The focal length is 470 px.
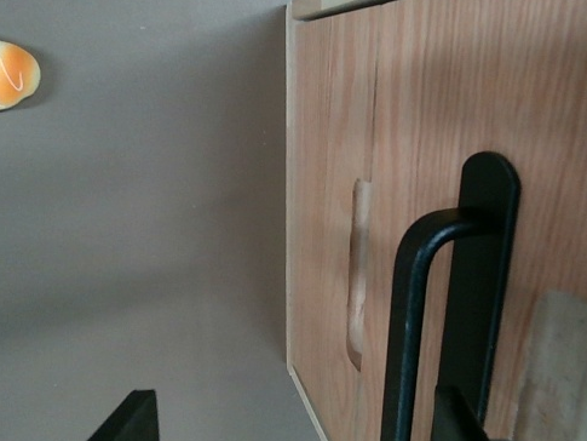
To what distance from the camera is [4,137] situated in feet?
1.13

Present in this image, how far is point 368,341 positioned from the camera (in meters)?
0.28

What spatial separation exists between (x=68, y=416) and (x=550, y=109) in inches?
17.42

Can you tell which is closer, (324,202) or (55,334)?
(324,202)

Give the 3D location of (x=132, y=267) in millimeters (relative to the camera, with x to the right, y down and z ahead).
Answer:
(-132, 38, 397)

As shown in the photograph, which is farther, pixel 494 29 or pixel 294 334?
pixel 294 334

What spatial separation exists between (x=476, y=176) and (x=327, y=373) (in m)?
0.23

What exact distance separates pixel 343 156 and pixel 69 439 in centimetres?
35.2

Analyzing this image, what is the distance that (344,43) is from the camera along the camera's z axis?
27.5cm

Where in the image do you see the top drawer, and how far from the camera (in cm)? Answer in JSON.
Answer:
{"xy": [541, 143], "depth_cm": 13.7}

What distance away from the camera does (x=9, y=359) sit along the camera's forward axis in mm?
390

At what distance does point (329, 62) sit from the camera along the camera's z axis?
29.8cm

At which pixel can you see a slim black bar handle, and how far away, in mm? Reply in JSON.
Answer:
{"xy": [403, 361], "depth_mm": 170}

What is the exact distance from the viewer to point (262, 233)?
423mm

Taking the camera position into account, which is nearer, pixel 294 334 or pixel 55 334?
pixel 55 334

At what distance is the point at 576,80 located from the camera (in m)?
0.12

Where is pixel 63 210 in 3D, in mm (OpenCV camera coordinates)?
(-174, -8, 370)

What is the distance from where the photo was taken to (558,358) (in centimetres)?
13.6

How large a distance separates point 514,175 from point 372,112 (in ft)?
0.37
